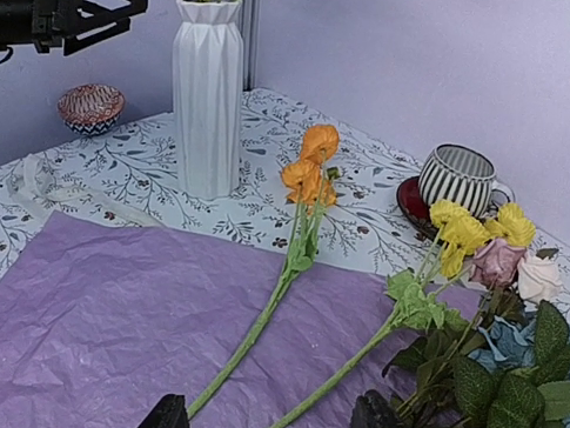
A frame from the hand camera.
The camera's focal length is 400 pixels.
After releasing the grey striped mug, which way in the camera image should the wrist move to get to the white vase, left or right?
left
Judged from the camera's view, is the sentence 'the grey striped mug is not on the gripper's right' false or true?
false
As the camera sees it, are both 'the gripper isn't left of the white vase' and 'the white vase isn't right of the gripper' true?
yes
